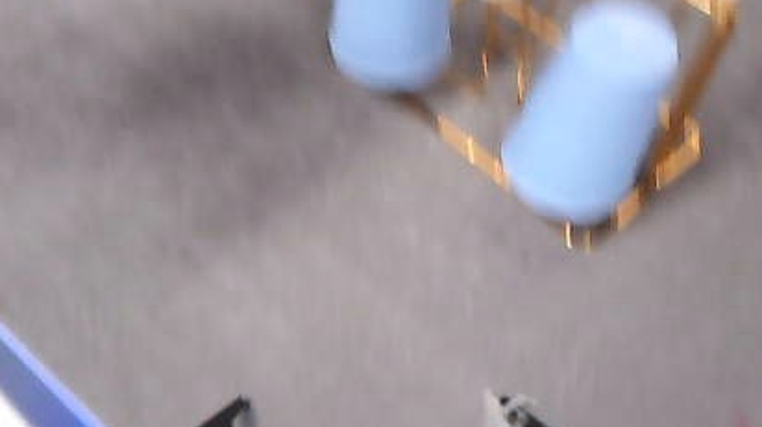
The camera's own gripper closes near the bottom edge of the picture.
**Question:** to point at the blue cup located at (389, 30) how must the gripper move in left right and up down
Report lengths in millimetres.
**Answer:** right 4 mm, up 17 mm

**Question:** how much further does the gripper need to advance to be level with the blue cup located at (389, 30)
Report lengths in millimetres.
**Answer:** 415 mm

